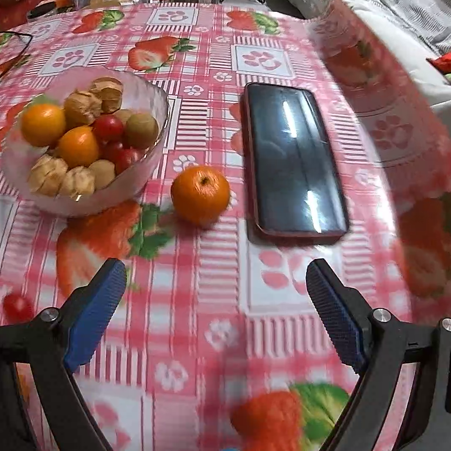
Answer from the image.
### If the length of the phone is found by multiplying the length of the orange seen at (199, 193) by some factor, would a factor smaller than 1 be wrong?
yes

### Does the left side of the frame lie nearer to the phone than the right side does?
no

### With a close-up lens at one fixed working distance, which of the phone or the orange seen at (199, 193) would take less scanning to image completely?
the orange

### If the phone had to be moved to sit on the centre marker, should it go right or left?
left

